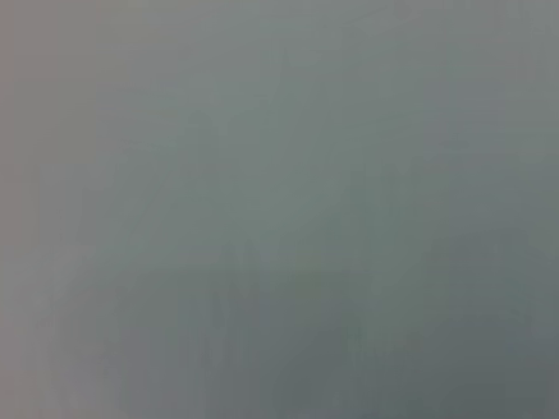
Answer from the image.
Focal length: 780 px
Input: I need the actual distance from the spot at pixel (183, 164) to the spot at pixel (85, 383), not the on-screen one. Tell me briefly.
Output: My estimate is 8.5 cm.
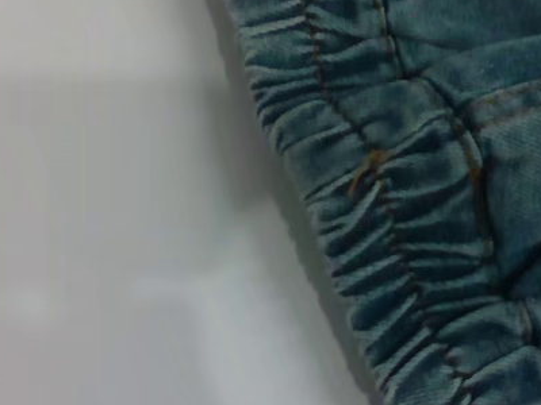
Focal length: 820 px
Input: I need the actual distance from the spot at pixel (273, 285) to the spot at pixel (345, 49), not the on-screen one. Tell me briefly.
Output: My estimate is 8.0 cm.
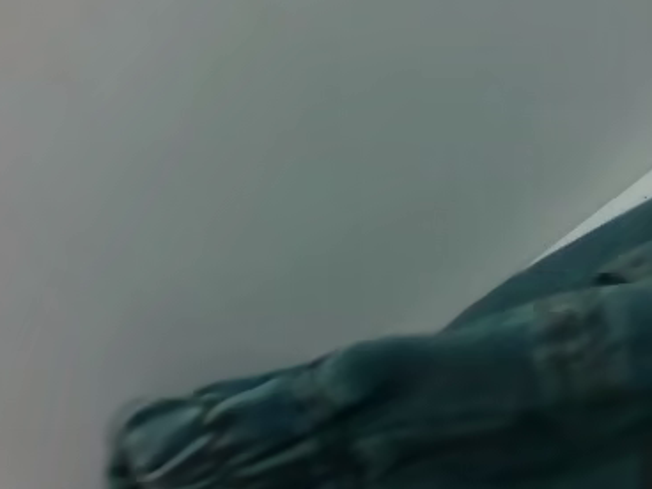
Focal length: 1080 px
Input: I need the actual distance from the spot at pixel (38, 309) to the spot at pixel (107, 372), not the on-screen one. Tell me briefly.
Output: My estimate is 2.9 cm.
